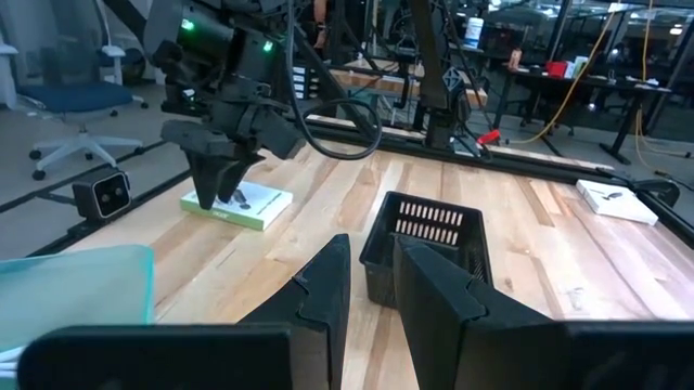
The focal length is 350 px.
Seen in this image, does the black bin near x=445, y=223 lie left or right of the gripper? right
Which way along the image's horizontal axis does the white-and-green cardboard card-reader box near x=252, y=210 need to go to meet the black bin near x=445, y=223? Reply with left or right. right
